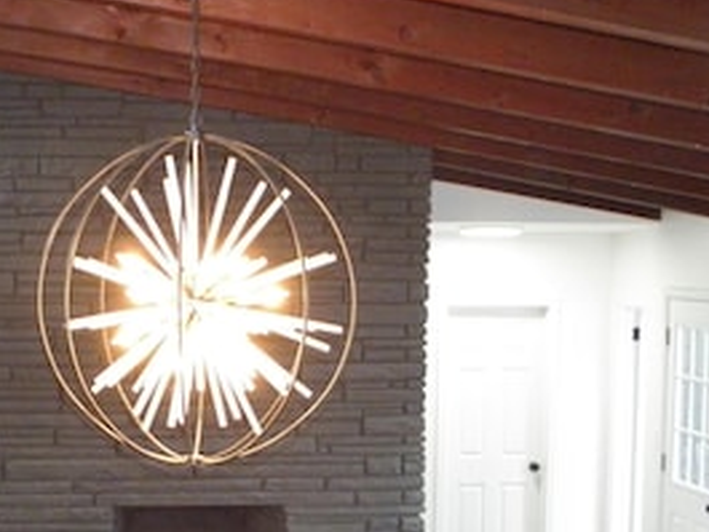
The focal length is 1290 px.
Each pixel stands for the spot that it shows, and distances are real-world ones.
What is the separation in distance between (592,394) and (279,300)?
5502 millimetres

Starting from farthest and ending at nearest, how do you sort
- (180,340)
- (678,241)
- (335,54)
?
(678,241) → (335,54) → (180,340)

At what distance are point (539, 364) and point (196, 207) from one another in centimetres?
555

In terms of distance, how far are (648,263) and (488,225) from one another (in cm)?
102

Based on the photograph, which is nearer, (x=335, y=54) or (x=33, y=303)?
(x=335, y=54)

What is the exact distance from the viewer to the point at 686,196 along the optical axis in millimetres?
6374

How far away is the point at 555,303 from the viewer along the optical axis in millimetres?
7845

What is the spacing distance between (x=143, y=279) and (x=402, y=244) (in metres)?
3.35

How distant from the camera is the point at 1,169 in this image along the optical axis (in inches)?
215

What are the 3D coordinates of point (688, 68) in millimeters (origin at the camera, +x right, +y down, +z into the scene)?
(896, -532, 3748)

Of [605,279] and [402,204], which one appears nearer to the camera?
[402,204]

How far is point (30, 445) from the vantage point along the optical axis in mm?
5486

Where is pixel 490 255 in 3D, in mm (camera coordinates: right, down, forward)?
(779, -54, 7750)

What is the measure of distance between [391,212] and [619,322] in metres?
2.49

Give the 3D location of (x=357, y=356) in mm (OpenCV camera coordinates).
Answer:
(8, 408, 5810)

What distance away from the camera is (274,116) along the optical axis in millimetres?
5612

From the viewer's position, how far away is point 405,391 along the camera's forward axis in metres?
5.87

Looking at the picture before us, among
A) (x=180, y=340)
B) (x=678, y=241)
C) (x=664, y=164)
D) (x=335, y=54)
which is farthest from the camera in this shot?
(x=678, y=241)

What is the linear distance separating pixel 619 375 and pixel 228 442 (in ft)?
10.0

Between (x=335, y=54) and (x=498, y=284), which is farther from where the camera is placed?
(x=498, y=284)

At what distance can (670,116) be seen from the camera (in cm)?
445

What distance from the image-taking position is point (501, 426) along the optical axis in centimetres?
779

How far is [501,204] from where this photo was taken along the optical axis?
7035 millimetres
